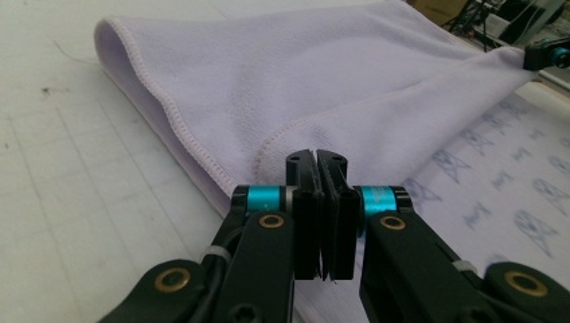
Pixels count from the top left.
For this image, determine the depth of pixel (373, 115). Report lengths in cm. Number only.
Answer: 19.4
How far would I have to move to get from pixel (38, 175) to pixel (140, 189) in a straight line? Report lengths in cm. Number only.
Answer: 4.3
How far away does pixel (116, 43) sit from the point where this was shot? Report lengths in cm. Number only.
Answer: 17.4
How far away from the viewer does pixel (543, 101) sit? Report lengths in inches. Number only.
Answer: 13.9
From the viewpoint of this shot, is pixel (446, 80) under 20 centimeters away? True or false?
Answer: False
